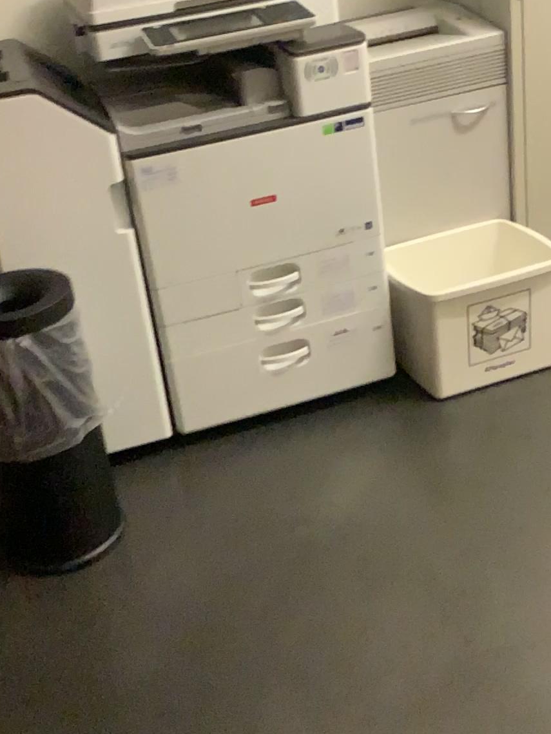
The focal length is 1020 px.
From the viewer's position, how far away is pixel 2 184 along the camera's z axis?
211 cm

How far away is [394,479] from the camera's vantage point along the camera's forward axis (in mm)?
2348

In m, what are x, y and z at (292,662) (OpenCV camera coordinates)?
(0.03, 0.53, 1.91)

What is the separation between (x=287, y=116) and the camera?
2.24m

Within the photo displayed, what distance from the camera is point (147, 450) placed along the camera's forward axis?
253 cm

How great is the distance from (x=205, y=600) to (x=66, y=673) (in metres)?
0.30

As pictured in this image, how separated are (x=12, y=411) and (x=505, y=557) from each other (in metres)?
1.01

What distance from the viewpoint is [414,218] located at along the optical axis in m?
2.70

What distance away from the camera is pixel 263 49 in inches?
88.3

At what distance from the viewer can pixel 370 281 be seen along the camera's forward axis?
2484 mm

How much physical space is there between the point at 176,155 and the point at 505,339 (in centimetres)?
97

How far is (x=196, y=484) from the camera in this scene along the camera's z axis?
243 cm

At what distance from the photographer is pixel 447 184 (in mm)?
2691

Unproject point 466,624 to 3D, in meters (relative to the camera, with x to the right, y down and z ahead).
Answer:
(0.35, 0.47, 1.93)

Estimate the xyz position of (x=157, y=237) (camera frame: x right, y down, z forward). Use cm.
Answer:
(-26, -29, 227)
